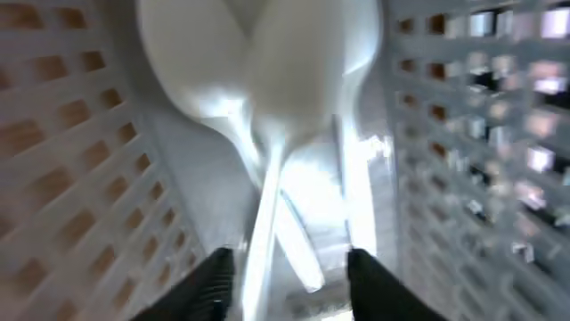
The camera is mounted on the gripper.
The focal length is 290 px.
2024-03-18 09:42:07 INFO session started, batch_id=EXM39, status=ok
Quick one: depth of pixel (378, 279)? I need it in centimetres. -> 6.9
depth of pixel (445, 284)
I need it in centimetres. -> 12.1
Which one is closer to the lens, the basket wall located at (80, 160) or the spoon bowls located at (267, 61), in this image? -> basket wall
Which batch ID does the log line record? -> The log line records batch ID EXM39.
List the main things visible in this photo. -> White spoons, perforated basket walls, dark gripper tips
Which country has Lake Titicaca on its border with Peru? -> Bolivia
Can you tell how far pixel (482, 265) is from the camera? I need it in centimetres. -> 9.4
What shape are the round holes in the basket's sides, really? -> Rectangular
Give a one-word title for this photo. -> Spoons
